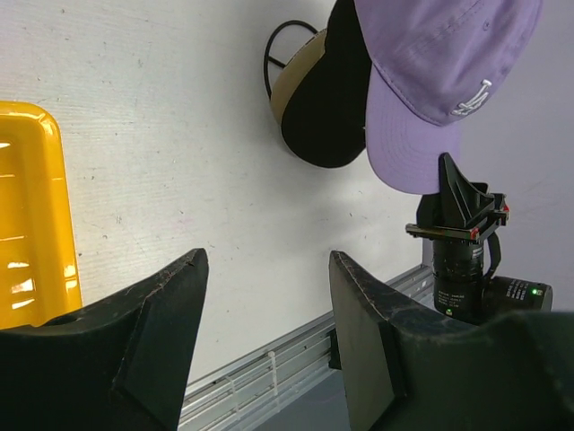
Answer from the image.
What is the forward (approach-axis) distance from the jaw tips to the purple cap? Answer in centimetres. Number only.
20.7
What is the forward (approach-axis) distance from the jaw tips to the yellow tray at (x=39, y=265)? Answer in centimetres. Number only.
6.7
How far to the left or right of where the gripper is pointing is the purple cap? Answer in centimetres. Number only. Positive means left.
-13.9
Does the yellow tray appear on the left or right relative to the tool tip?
left
